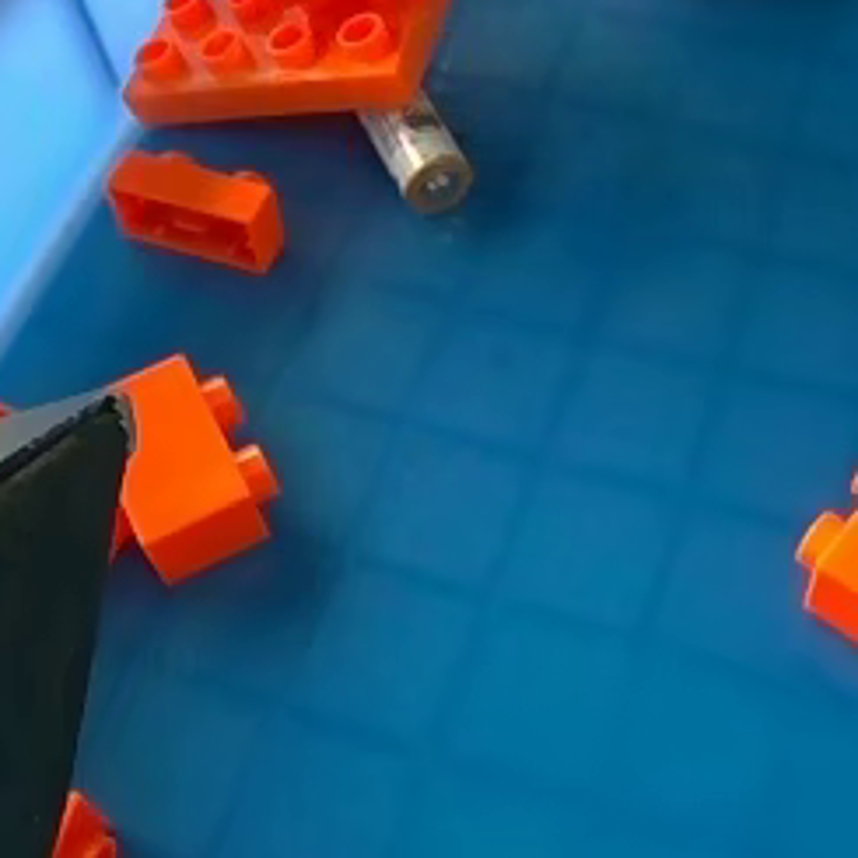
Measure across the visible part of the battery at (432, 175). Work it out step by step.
Actual span ≈ 2.0 cm
Edge pixels: (396, 113), (453, 209)
Span in pixels = √((453 - 396)² + (209 - 113)²) = 112 px
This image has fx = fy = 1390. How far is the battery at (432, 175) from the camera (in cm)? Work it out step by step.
Depth = focal length · actual span / span in pixels = 1390 · 2.0 / 112 = 24.8 cm
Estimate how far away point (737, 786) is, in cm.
19.4
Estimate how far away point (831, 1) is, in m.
0.277
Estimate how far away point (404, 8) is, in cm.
25.0
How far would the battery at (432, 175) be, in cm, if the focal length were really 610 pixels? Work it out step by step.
Depth = focal length · actual span / span in pixels = 610 · 2.0 / 112 = 10.9 cm
